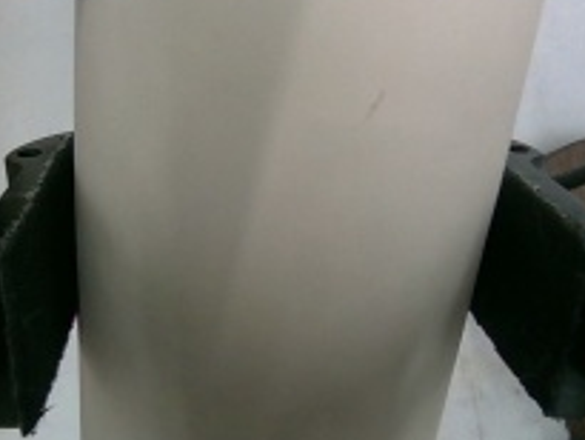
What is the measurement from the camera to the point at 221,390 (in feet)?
0.222

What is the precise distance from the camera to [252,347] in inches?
2.57

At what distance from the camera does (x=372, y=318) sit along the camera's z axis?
67mm

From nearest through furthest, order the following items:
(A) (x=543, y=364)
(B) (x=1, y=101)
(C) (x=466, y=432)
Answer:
(A) (x=543, y=364), (B) (x=1, y=101), (C) (x=466, y=432)

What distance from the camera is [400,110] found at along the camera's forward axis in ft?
0.191

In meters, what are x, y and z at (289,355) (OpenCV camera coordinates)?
(0.000, 0.014, 0.066)

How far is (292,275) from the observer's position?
6.3 centimetres

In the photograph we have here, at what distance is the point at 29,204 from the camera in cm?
7.0

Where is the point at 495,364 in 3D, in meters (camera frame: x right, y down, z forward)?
(0.068, 0.049, 0.223)

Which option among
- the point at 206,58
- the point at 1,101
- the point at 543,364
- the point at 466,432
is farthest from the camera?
the point at 466,432

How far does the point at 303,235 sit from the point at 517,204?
0.120 feet

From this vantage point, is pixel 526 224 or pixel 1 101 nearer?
pixel 526 224

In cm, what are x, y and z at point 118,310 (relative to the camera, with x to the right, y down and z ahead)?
(-2.0, 1.0, 7.0)

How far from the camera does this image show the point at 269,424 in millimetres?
69

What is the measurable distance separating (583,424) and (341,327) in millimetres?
186

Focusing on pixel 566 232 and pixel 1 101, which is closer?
pixel 566 232

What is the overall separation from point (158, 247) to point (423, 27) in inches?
1.30

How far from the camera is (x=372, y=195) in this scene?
6.1cm

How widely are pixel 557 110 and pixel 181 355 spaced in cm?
22.7

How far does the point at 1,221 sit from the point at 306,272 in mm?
35

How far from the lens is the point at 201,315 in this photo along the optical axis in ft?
0.212
